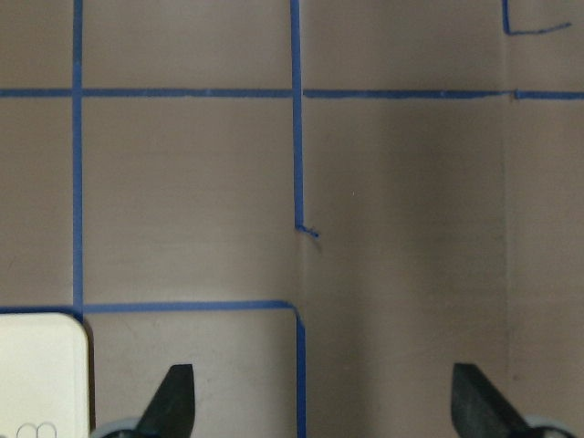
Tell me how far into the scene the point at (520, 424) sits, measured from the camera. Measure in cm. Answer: 11 cm
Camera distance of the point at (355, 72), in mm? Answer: 473 mm
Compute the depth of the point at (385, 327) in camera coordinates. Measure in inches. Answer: 19 in
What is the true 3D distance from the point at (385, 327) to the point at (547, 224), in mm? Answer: 221 mm
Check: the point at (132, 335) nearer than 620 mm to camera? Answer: yes
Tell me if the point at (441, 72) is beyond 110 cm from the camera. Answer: no
